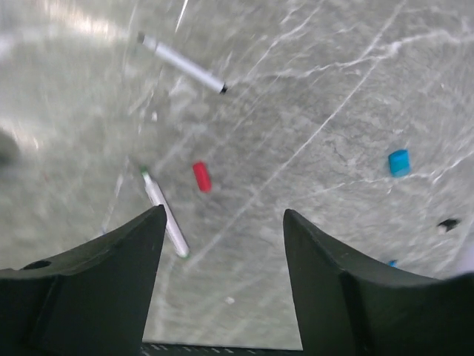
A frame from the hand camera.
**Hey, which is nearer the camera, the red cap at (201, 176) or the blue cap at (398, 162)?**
red cap

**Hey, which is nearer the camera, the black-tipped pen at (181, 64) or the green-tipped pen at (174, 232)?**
black-tipped pen

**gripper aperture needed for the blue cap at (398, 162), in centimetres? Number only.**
2.6

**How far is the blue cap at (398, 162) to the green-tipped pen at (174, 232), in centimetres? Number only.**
29.8

